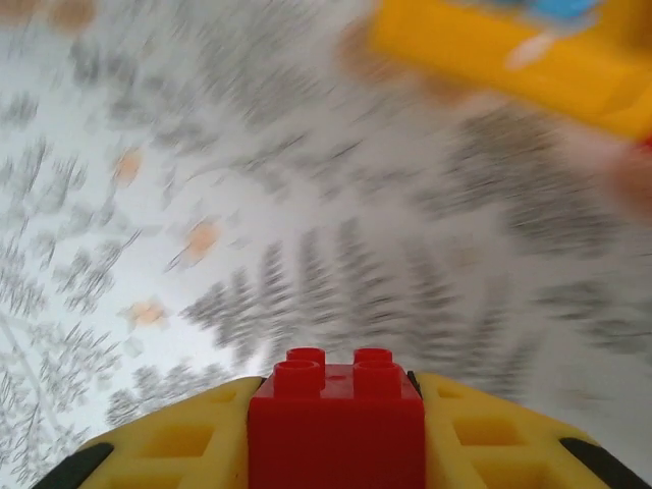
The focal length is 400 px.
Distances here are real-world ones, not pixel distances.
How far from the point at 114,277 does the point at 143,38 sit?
0.439ft

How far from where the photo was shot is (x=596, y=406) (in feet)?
0.54

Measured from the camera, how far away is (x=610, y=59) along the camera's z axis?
0.15 metres

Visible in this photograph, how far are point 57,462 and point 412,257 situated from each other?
187 mm

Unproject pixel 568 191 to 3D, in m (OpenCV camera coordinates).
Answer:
(0.111, -0.025, 0.183)

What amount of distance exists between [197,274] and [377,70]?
0.14m

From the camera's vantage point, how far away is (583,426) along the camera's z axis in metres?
0.16

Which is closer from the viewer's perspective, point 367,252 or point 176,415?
point 176,415

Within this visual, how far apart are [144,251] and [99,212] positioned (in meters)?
0.03

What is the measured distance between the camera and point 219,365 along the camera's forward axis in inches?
7.13

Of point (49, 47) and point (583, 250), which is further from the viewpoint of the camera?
point (49, 47)

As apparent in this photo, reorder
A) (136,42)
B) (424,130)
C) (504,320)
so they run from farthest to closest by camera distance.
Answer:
1. (136,42)
2. (424,130)
3. (504,320)

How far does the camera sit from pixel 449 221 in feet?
0.61

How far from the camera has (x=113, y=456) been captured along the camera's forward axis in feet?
0.19

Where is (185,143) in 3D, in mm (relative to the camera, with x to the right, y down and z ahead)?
(-74, -52, 204)

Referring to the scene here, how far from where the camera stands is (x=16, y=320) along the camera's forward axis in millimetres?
194

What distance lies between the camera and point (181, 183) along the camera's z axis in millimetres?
200

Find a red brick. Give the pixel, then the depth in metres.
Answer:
(336, 428), 0.068 metres
